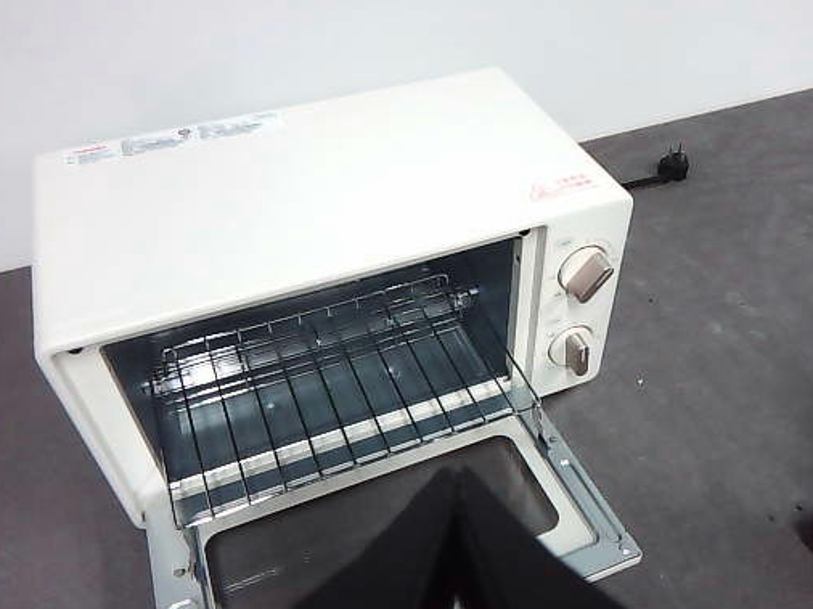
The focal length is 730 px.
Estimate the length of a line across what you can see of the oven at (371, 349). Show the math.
Actual size ≈ 36.1 cm
Endpoints: (59, 396), (610, 314)
Size in pixels = √((610 - 59)² + (396 - 314)²) = 557 px
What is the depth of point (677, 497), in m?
0.55
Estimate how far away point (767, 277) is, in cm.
72.8
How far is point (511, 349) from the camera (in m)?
0.54
